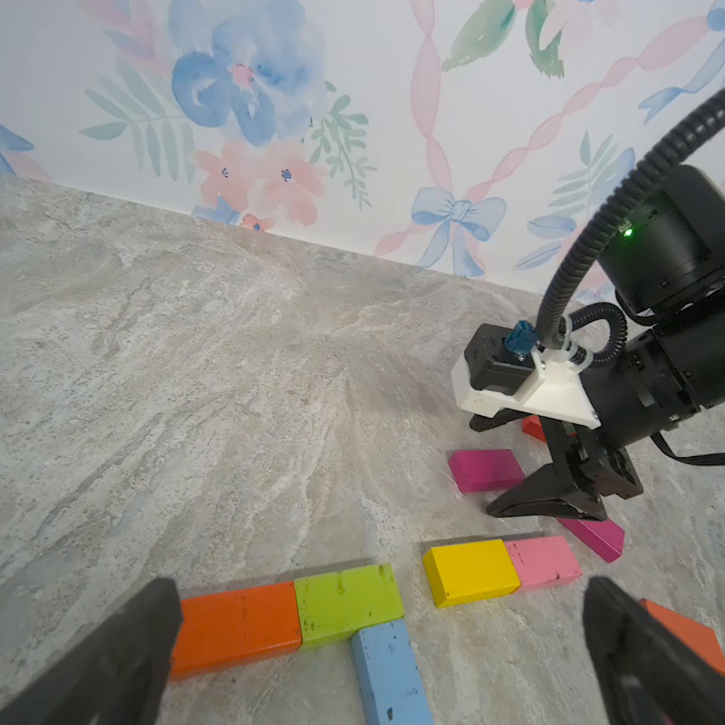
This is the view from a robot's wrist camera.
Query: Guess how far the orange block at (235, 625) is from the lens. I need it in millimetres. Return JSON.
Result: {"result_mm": 202}
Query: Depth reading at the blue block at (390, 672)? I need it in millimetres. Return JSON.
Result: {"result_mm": 212}
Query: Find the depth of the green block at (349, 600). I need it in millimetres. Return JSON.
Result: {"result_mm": 229}
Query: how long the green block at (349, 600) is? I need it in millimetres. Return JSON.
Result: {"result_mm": 57}
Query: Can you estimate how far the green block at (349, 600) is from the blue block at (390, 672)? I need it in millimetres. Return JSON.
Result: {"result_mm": 37}
